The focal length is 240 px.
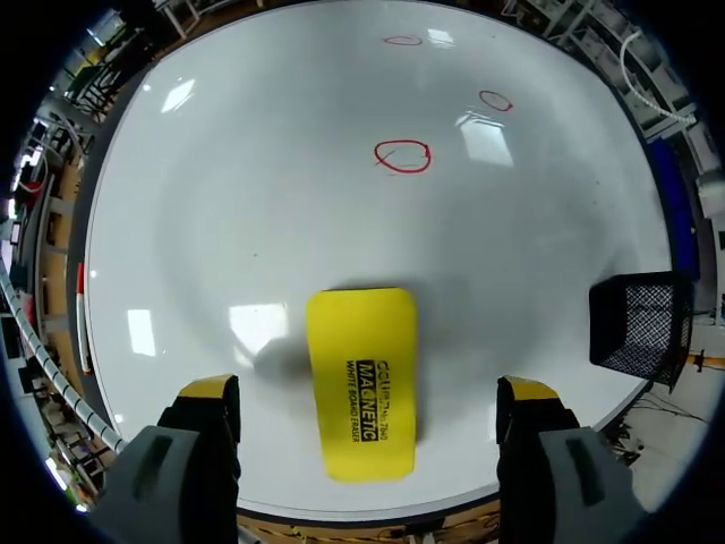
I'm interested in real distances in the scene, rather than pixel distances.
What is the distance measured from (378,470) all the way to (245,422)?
0.092 meters

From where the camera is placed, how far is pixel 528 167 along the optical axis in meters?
0.139

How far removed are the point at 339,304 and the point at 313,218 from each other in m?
0.057

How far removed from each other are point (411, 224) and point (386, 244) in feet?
0.061

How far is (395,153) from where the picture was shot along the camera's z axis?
5.33 inches

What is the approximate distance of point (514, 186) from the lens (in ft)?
0.450

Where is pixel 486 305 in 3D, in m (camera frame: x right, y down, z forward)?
(0.071, 0.017, 0.131)

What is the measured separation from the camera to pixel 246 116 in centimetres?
13.4

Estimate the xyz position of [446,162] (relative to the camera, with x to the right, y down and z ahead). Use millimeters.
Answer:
(51, -74, 136)

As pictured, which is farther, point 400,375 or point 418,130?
point 418,130

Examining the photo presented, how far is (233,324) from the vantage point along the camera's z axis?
0.415ft

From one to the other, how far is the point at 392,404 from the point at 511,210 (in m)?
0.139

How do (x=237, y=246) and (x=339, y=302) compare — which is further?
(x=237, y=246)

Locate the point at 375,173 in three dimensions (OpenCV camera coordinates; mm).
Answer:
(4, -62, 134)

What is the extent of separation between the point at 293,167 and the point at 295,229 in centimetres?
4.2

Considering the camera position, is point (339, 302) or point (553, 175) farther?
point (553, 175)

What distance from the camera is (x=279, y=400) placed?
12.4cm

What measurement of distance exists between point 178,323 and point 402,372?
0.489 ft

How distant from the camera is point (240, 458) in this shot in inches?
4.71

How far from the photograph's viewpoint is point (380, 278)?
0.131m

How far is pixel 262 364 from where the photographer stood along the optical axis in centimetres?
12.6
